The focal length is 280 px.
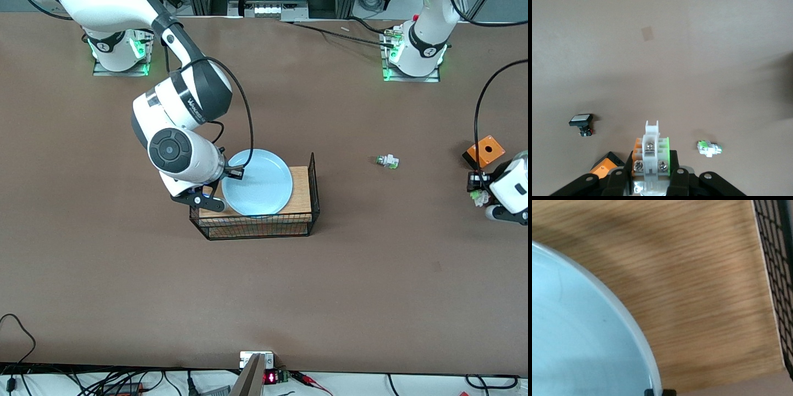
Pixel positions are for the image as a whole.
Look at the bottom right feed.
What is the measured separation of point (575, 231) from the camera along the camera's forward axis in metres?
0.173

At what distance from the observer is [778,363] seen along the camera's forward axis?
0.191 m

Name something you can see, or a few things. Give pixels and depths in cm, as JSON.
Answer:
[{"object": "board", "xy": [694, 268], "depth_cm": 17.3}]

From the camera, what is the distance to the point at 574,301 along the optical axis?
0.522 feet

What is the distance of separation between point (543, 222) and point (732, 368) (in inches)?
6.08

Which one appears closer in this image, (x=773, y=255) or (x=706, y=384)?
(x=706, y=384)

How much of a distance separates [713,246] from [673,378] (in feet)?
0.327

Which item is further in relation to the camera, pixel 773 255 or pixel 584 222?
pixel 773 255

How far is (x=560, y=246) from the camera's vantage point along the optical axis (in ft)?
0.583

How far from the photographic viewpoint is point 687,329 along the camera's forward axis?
191mm

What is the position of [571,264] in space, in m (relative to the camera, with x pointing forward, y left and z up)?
(0.137, 0.043, 0.016)

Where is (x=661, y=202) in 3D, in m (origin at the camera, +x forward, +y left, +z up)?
(0.161, 0.000, 0.054)

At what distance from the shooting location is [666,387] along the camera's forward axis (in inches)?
8.18

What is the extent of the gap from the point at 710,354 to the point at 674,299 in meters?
0.047

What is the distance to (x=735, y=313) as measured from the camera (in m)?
0.180

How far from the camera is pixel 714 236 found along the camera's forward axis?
0.164 m

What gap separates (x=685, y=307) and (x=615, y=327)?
0.051 m

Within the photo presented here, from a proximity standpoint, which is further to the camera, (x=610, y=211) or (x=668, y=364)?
(x=668, y=364)
